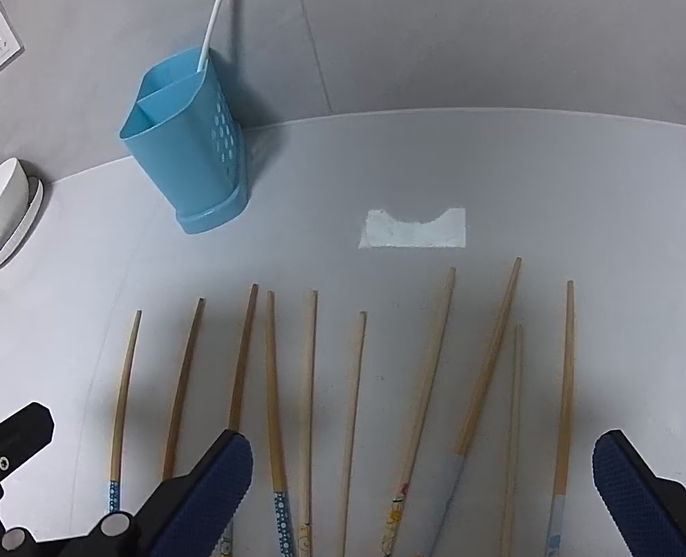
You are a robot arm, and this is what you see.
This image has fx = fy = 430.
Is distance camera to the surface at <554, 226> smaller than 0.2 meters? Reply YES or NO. NO
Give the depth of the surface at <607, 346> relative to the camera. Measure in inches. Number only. 10.3
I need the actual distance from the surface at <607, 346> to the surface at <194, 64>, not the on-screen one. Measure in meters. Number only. 0.483
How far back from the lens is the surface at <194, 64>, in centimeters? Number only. 40.9
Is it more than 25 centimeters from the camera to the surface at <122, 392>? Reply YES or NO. YES
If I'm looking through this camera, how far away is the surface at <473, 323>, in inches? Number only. 11.8
